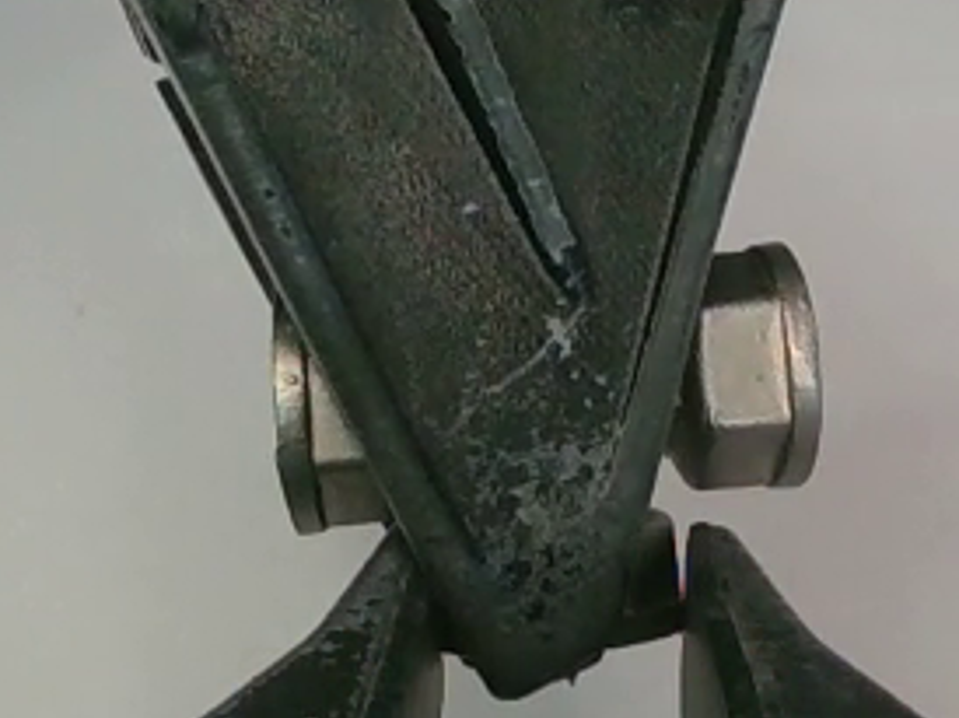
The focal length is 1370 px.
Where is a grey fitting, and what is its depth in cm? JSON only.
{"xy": [750, 422], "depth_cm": 13.3}
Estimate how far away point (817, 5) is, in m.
0.667
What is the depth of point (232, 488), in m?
0.378
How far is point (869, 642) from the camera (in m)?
0.464
